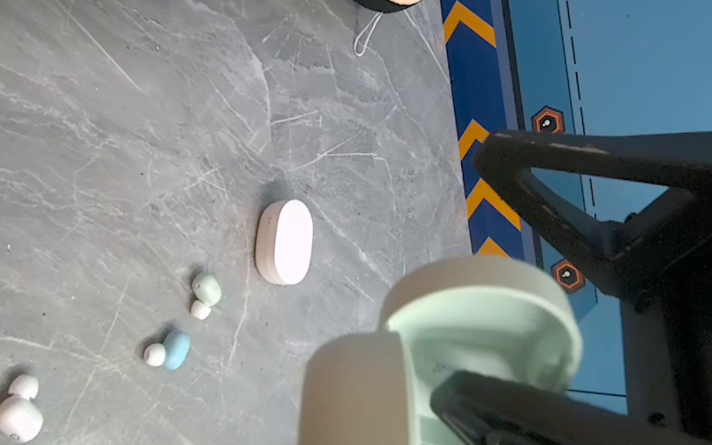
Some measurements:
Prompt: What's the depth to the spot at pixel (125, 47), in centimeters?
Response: 31.3 centimeters

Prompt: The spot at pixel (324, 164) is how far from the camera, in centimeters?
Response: 47.0 centimeters

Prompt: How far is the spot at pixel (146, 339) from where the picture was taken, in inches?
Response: 12.6 inches

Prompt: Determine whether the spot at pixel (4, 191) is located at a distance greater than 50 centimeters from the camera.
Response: No

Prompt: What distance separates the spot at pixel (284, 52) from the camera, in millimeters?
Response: 433 millimeters

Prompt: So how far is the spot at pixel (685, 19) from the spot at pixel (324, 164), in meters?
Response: 0.481 meters

